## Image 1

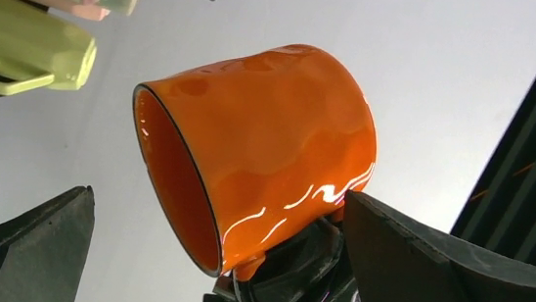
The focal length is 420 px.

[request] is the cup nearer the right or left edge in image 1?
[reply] left
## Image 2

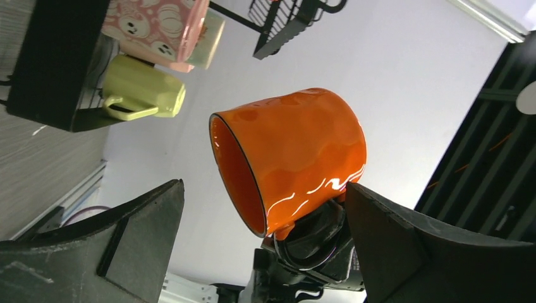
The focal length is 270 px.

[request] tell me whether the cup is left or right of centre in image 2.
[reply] left
